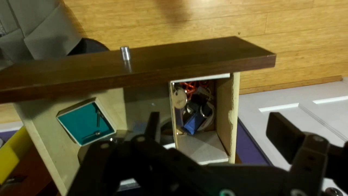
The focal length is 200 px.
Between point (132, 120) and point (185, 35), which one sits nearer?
point (132, 120)

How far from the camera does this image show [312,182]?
74 millimetres

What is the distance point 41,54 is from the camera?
3.379 ft

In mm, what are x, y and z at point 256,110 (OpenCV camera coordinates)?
(531, 76, 1313)

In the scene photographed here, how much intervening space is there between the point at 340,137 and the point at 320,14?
82.6cm

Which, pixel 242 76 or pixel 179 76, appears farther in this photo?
pixel 242 76

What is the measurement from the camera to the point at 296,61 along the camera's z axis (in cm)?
146.9

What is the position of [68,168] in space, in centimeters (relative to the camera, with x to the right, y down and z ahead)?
(-18.5, 12.1, 34.6)

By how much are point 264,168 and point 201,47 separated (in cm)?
21.9

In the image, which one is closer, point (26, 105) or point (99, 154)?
point (99, 154)

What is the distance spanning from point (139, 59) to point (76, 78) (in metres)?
0.081

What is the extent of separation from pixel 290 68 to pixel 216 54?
149.8 cm

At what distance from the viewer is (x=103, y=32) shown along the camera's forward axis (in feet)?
3.952

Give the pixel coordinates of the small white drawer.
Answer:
(224,115)

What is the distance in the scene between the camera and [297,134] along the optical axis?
0.125m

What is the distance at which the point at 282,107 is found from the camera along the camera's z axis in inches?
52.23

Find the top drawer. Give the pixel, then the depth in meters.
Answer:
(177, 58), 0.244 meters

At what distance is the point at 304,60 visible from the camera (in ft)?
4.840

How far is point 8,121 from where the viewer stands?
54.93 inches
